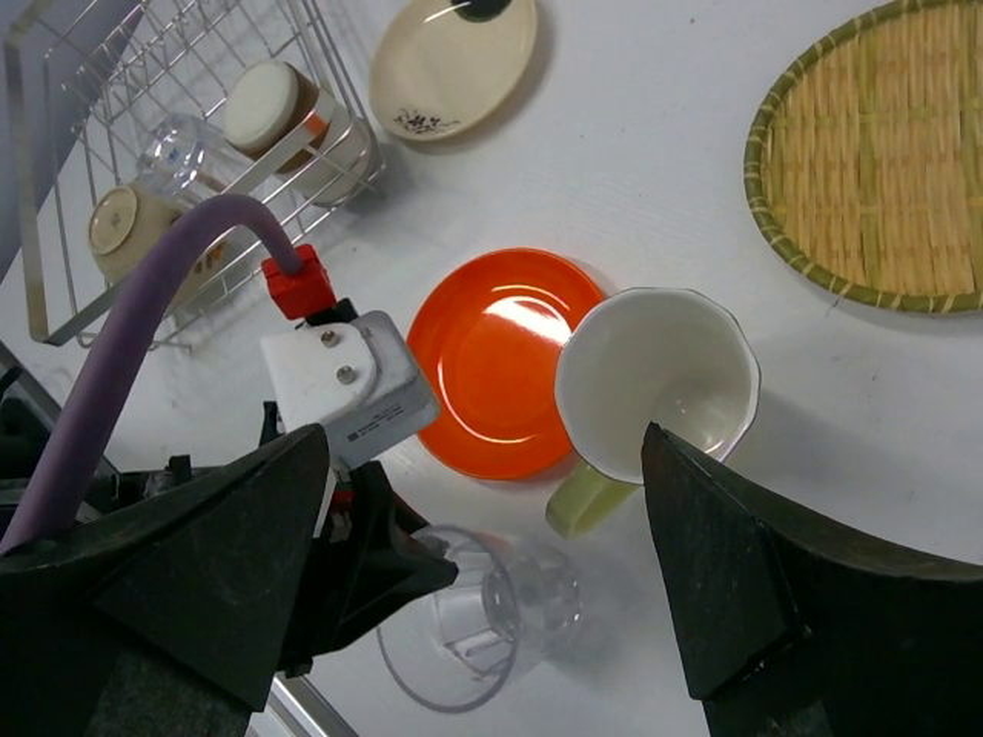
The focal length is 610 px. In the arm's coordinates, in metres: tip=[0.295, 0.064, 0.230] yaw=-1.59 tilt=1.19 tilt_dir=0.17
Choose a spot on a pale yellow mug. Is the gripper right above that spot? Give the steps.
Pale yellow mug: pixel (584, 498)
Spot straight below the gripper: (608, 476)
Gap right in the image ≈ -0.016 m
Gap up in the image ≈ -0.007 m
Image right, in the arm's axes = (cos(yaw), sin(yaw)) = (cos(-1.59), sin(-1.59)) = (-0.019, -1.000)
Image up, in the arm's axes = (-sin(yaw), cos(yaw)) = (1.000, -0.019)
Move = gap right · image right + gap up · image up = -0.016 · (-0.019, -1.000) + (-0.007) · (1.000, -0.019) = (-0.007, 0.016) m
Target = tip + move = (0.295, 0.064) + (-0.007, 0.016) = (0.288, 0.080) m
Distance to move = √((-0.007)² + 0.016²) = 0.017 m
Lined up (within 0.02 m)? 0.017 < 0.02, so yes
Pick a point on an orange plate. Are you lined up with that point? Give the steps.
Orange plate: pixel (499, 361)
Spot straight below the gripper: (608, 476)
Gap right in the image ≈ -0.101 m
Gap up in the image ≈ 0.086 m
Image right, in the arm's axes = (cos(yaw), sin(yaw)) = (cos(-1.59), sin(-1.59)) = (-0.019, -1.000)
Image up, in the arm's axes = (-sin(yaw), cos(yaw)) = (1.000, -0.019)
Move = gap right · image right + gap up · image up = -0.101 · (-0.019, -1.000) + 0.086 · (1.000, -0.019) = (0.088, 0.099) m
Target = tip + move = (0.295, 0.064) + (0.088, 0.099) = (0.383, 0.163) m
Distance to move = √(0.088² + 0.099²) = 0.132 m
Lined up (within 0.02 m)? 0.132 ≥ 0.02, so no
